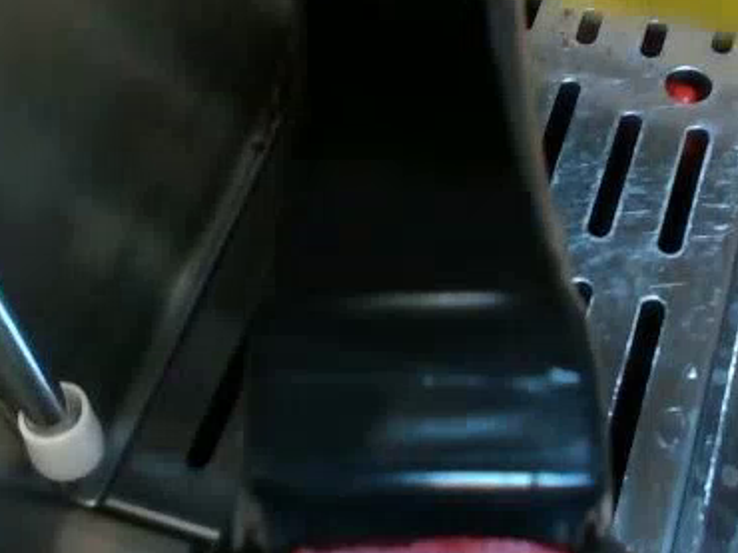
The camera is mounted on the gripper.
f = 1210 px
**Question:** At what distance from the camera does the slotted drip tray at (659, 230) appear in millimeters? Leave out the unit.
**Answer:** 274

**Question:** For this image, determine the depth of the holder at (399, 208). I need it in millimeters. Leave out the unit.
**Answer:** 97

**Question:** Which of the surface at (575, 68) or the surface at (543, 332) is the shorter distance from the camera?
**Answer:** surface at (543, 332)

